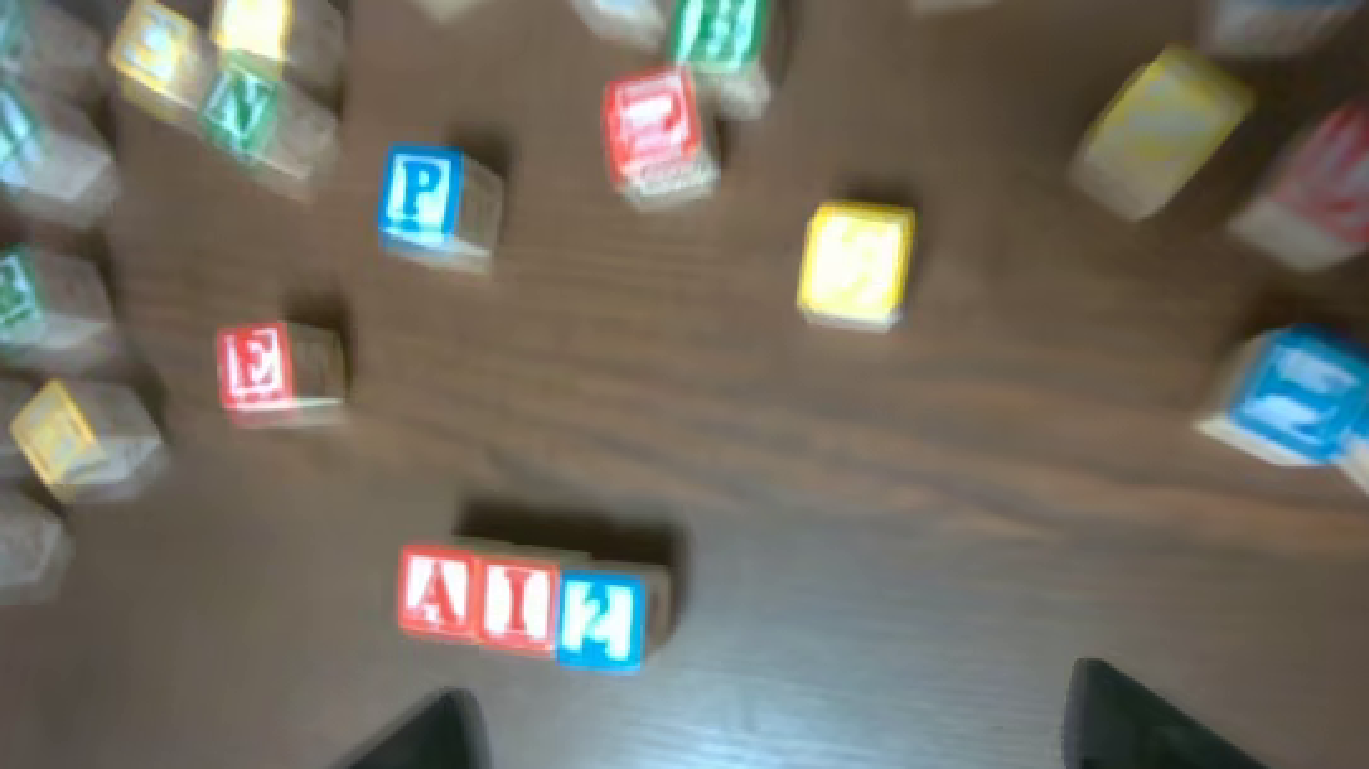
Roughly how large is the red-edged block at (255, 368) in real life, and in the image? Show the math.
Physical size ≈ 3.2 cm
Endpoints: (252, 327), (259, 412)
Apparent size = sqrt((259 - 252)^2 + (412 - 327)^2) = 85 px
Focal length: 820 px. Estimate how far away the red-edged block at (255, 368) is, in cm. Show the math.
Depth = focal length * physical size / apparent size = 820 * 3.2 / 85 = 30.9 cm
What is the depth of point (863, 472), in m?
0.283
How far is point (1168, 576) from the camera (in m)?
0.262
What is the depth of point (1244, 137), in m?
0.260
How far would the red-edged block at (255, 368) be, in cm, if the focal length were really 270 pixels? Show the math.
Depth = focal length * physical size / apparent size = 270 * 3.2 / 85 = 10.2 cm
